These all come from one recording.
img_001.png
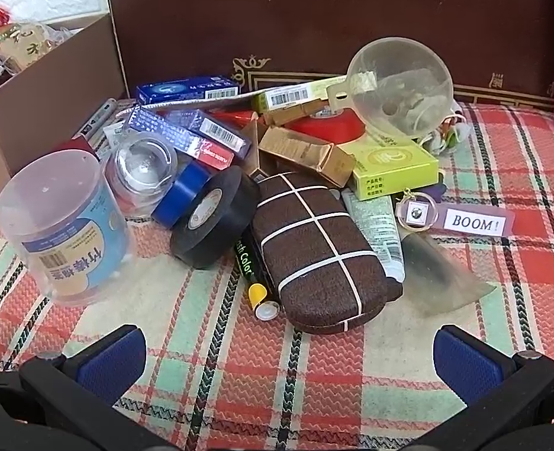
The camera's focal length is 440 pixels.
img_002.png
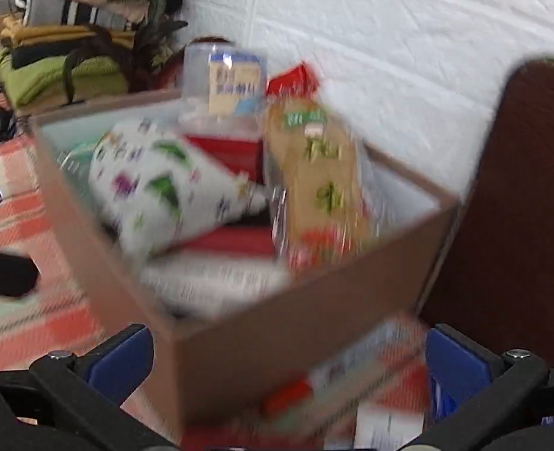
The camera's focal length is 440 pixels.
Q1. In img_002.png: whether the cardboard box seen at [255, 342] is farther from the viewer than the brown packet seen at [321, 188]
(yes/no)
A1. No

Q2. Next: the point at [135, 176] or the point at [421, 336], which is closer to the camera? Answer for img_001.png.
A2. The point at [421, 336]

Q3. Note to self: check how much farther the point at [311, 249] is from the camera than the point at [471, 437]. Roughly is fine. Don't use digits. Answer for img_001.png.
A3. Nineteen centimetres

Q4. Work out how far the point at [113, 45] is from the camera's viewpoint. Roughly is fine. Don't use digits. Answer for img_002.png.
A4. Fifty-one centimetres

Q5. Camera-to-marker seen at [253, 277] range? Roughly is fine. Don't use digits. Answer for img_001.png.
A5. Twenty-seven centimetres

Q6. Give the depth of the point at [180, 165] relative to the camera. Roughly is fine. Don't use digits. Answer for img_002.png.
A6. Twenty-nine centimetres

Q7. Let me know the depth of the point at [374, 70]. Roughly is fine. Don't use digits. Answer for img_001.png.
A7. Thirty-six centimetres

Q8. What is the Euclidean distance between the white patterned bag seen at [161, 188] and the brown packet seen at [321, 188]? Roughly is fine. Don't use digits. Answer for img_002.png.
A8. Twelve centimetres

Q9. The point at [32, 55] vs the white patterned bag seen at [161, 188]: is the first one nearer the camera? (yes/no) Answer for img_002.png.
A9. No

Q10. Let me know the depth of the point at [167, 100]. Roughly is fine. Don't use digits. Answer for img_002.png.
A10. Forty-six centimetres

